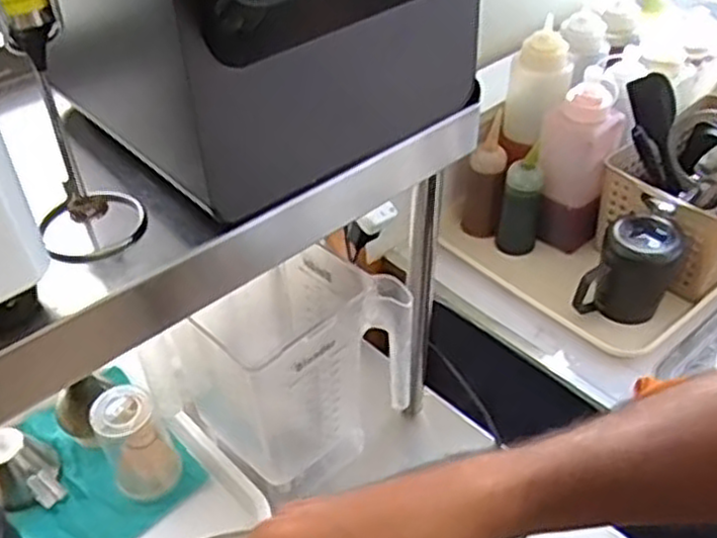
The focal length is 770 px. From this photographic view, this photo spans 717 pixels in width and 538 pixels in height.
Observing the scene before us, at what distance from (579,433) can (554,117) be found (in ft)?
2.12

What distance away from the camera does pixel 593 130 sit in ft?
3.00

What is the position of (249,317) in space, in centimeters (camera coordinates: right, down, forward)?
(-10.7, 4.7, 75.0)

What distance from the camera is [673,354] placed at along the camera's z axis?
87.3cm

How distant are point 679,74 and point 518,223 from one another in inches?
10.99

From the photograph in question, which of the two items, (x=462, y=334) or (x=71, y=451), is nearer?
(x=71, y=451)

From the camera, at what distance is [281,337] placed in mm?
780

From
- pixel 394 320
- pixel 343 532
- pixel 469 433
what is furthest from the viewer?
pixel 469 433

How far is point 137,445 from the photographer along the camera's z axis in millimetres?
689

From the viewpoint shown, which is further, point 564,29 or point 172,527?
point 564,29

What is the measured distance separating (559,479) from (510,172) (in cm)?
68.7

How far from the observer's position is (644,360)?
0.85 m

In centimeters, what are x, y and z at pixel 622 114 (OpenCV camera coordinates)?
(31.6, -18.4, 92.0)

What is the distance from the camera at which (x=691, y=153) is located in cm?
105.4

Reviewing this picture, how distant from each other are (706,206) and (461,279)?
30.2 cm

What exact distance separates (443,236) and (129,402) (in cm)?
49.9

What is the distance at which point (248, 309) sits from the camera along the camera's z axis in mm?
745

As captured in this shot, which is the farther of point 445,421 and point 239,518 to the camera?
point 445,421

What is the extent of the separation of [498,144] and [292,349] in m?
0.51

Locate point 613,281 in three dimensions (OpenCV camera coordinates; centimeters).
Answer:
(29.9, 1.5, 89.6)

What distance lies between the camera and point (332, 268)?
0.67 metres

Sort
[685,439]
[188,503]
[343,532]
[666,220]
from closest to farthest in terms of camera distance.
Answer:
[343,532], [685,439], [188,503], [666,220]

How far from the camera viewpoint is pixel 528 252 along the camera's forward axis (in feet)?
3.32
